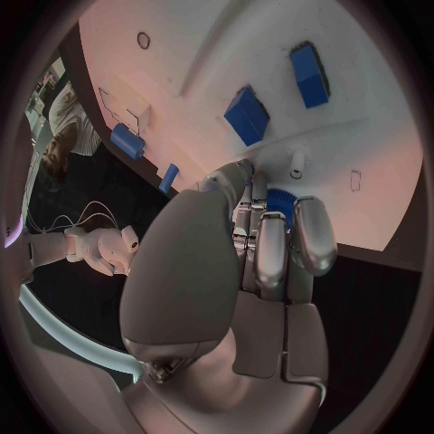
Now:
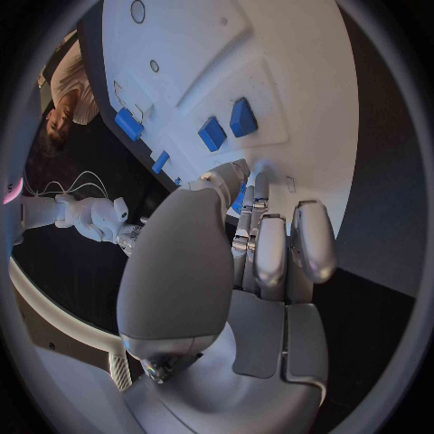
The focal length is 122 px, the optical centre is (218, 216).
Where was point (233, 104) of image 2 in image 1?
[285, 57]
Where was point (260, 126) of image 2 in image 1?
[331, 93]
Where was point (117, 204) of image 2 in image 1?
[126, 234]
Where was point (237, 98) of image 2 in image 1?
[292, 45]
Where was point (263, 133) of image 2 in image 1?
[334, 105]
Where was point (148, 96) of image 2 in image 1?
[142, 95]
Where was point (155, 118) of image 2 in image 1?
[156, 124]
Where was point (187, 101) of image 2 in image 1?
[197, 80]
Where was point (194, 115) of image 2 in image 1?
[212, 94]
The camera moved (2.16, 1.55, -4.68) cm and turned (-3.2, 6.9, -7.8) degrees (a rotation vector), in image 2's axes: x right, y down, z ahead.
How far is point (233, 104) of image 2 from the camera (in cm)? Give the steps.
Match in image 1: (285, 57)
Lens distortion: too large to triangulate
Depth ≈ 7.8 cm
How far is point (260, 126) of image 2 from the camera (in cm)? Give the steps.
Match in image 1: (331, 93)
Lens distortion: too large to triangulate
Depth ≈ 8.0 cm
